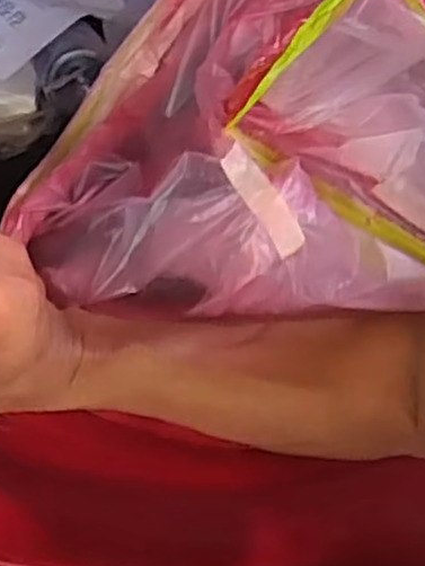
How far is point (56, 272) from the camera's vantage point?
464 mm

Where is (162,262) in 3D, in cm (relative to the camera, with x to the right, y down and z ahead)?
(-3.0, -1.3, 45.7)

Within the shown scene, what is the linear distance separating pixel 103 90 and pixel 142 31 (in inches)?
1.98

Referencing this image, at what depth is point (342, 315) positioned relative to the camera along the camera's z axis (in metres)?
0.457

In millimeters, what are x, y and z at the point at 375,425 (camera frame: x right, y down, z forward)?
(94, 81, 443)

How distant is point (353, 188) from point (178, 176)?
11.7cm

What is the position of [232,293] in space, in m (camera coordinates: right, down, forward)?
(0.012, 0.005, 0.442)

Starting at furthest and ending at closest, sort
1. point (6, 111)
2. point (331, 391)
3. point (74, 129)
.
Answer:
point (6, 111) > point (74, 129) > point (331, 391)

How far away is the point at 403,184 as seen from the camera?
1.576ft

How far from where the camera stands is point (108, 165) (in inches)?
19.13

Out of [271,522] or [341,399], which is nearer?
[341,399]

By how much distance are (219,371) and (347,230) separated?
0.117 meters

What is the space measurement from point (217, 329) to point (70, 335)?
0.292ft

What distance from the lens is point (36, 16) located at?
0.578 m

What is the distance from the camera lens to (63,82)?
580 mm

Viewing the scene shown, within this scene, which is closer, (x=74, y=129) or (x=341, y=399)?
(x=341, y=399)

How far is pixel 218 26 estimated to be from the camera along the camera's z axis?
0.533m

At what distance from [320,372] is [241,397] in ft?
0.156

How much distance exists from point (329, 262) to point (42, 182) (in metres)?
0.188

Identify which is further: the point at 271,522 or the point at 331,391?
the point at 271,522

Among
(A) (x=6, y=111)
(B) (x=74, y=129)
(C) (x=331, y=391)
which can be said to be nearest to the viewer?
(C) (x=331, y=391)

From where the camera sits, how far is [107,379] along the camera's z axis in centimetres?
40.8

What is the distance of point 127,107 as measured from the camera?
523 millimetres
